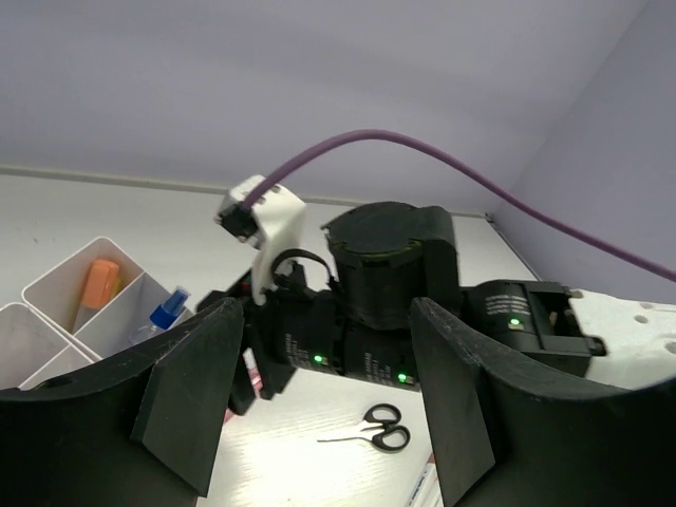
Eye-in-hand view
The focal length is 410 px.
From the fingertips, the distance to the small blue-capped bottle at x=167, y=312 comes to 296 mm.
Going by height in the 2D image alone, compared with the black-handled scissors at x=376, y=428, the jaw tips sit higher.
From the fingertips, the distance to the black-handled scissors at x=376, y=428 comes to 401 mm.
